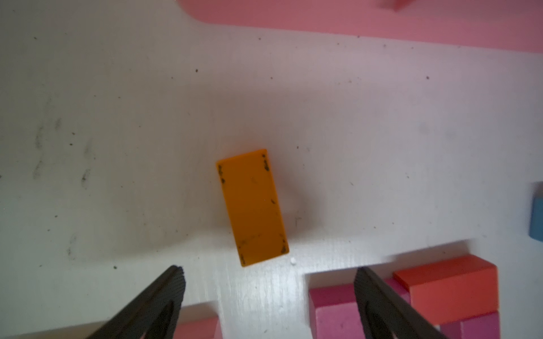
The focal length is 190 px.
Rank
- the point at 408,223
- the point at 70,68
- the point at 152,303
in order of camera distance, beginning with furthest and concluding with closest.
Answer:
1. the point at 408,223
2. the point at 70,68
3. the point at 152,303

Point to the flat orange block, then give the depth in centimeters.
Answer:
(252, 207), 10.3 centimeters

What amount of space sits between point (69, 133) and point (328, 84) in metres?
0.149

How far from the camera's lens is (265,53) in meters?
0.110

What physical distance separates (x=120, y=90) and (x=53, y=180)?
60 millimetres

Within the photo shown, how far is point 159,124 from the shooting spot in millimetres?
108

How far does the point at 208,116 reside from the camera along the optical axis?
0.110 m

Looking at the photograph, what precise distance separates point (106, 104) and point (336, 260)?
0.162 meters

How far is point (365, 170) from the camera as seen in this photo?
12.0cm

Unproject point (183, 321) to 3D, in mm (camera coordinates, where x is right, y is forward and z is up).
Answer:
(-54, 118, -89)

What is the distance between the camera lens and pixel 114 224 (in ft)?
0.362

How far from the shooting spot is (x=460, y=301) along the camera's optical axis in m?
0.119

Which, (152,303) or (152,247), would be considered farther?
(152,247)

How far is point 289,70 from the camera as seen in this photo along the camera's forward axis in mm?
112

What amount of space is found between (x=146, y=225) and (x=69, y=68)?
0.090m

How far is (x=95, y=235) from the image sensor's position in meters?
0.110

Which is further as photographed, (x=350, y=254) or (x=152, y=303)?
(x=350, y=254)

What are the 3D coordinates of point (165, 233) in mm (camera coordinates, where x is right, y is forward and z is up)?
(-63, 113, -36)
